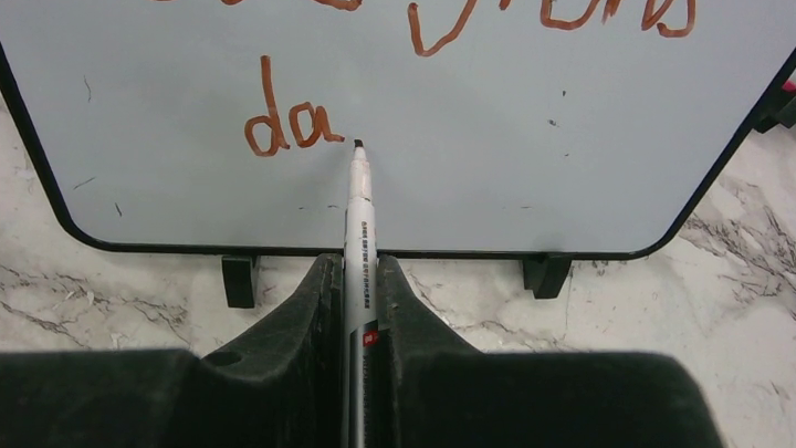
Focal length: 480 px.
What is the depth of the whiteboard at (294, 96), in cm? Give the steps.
Actual size: about 29.0 cm
Edge pixels: (6, 96), (760, 96)
Apparent size = 760 - 6 = 754 px
Distance from the camera = focal length * actual size / apparent size = 480 * 29.0 / 754 = 18.5 cm
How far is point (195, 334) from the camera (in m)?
0.239
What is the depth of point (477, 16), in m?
0.163
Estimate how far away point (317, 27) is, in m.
0.163
